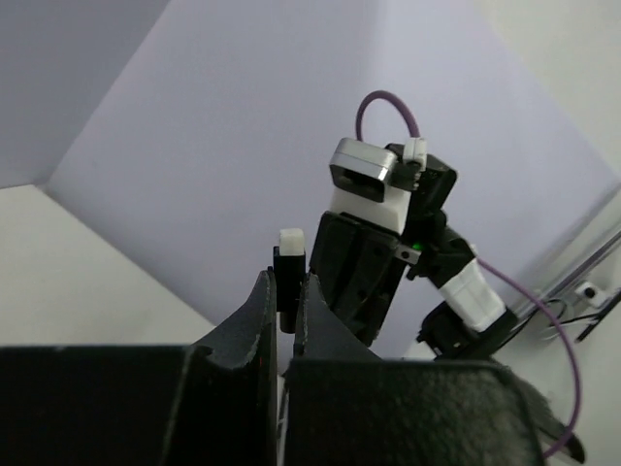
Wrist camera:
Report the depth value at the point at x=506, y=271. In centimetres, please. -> 90.5 centimetres
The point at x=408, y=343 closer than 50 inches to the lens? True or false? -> true
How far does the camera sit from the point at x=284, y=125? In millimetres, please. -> 816 millimetres
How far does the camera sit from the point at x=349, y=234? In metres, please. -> 0.279 metres
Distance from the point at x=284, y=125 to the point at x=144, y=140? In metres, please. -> 0.307 metres
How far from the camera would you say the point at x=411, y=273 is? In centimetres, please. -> 39.3 centimetres
